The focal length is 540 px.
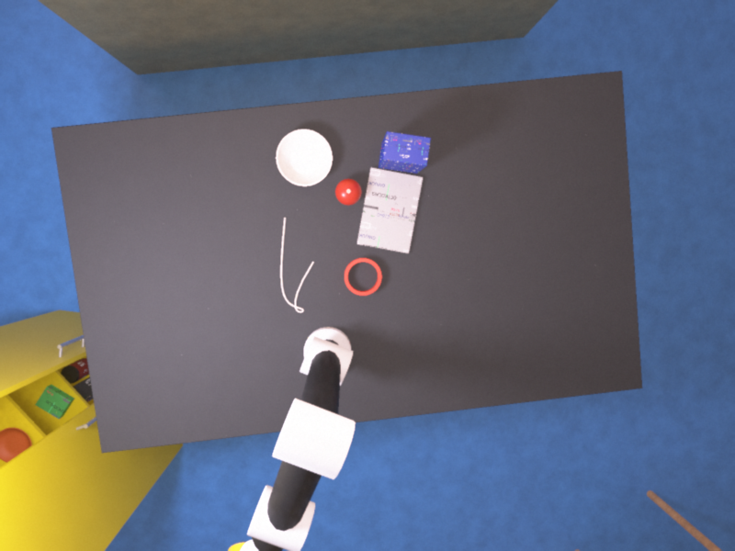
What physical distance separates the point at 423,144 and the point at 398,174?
166 millimetres

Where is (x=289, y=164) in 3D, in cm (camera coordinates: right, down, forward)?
(-19.1, -27.2, 133.8)

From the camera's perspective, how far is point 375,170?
1344 millimetres

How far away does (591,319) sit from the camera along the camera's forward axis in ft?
4.62

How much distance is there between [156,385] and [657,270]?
1852 mm

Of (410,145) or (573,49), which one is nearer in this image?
(410,145)

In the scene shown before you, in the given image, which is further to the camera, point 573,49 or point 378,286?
point 573,49

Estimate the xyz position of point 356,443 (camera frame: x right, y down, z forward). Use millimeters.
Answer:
(-45, 658, 2134)

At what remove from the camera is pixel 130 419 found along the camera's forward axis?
138.0cm

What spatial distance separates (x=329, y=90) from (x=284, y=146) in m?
0.79

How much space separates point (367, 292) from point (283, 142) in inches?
16.44

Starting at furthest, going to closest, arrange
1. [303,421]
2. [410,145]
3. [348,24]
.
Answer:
[348,24], [410,145], [303,421]

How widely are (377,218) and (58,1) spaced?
0.96 metres

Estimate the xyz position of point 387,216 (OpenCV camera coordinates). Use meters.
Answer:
(0.049, -0.148, 1.355)

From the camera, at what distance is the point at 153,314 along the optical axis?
1.36 metres

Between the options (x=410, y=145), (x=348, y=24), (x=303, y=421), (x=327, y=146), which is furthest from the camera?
(x=348, y=24)

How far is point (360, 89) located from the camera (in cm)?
202.1

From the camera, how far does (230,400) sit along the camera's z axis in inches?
54.62

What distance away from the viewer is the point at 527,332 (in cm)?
140.5

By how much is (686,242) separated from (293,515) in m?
1.90

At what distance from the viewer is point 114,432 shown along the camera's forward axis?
4.533 ft

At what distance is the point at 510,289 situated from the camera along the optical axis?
1394mm
